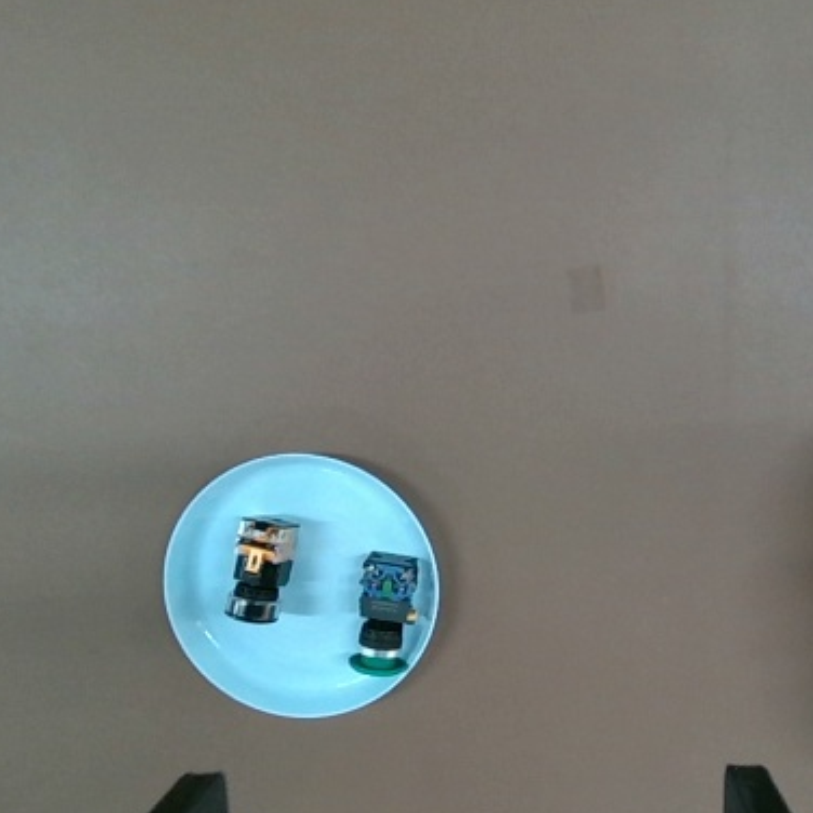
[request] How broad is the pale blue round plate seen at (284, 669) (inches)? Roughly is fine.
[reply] approx. 7in
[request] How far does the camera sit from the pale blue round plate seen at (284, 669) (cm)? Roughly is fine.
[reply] approx. 59cm
